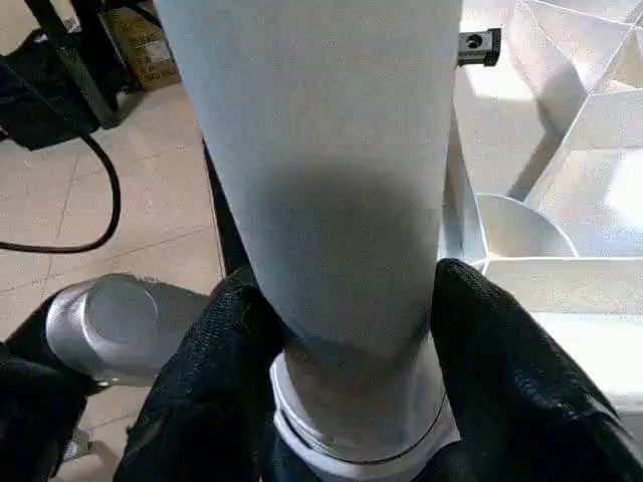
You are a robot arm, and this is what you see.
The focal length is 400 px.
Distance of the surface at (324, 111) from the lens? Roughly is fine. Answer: Roughly 0.05 m
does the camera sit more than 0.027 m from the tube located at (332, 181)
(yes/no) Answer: Yes
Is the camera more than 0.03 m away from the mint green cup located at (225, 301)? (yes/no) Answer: Mint green cup not found
